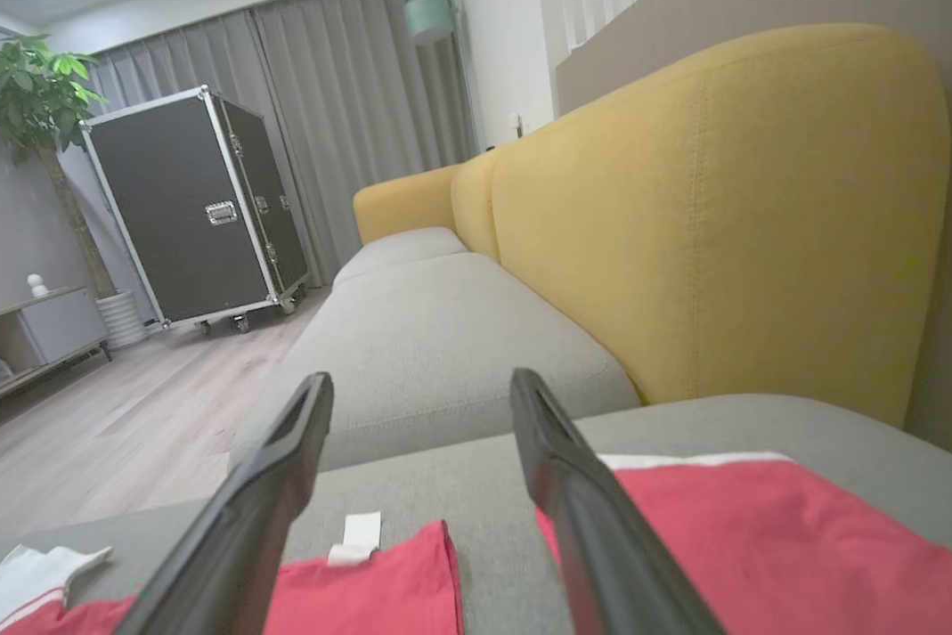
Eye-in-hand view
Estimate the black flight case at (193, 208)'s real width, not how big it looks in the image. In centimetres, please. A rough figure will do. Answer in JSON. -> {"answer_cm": 105}
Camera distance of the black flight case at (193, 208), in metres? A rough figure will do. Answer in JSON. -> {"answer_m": 2.39}
